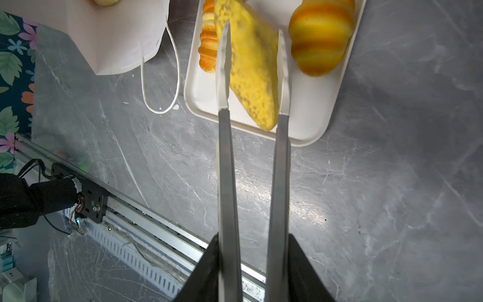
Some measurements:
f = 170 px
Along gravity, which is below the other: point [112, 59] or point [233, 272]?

The one that's lower is point [112, 59].

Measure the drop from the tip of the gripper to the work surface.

To bring its tips level with the work surface, the hand must descend 15.0 cm.

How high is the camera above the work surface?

The camera is 23.7 cm above the work surface.

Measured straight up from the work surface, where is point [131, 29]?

Measured up from the work surface, point [131, 29] is at 2.3 cm.

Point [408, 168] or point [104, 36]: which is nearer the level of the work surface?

Of point [408, 168] and point [104, 36], point [408, 168] is lower.

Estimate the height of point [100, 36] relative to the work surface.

Measured up from the work surface, point [100, 36] is at 4.4 cm.

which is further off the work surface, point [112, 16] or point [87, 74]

Of point [112, 16] and point [87, 74], point [112, 16] is higher.

